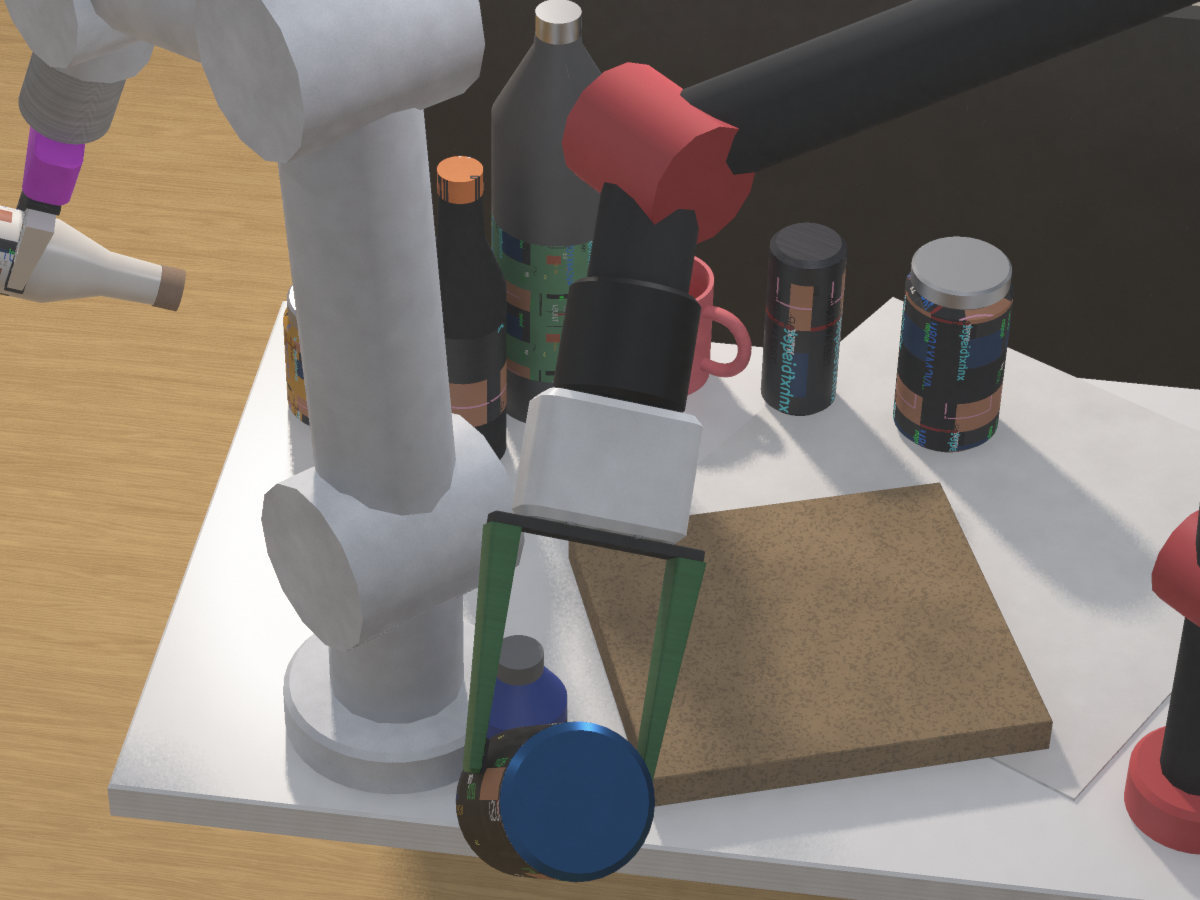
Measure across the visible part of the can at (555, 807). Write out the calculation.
Real size: about 7.2 cm
Edges: (555, 723), (555, 879)
Apparent size = 879 - 723 = 156 px
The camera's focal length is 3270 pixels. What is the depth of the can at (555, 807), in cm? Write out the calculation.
Depth = focal length * real size / apparent size = 3270 * 7.2 / 156 = 150.9 cm
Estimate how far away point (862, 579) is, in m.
2.121
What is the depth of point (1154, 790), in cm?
196.4
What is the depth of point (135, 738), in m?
2.034
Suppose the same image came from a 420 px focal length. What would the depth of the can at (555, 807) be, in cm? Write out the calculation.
Depth = focal length * real size / apparent size = 420 * 7.2 / 156 = 19.4 cm
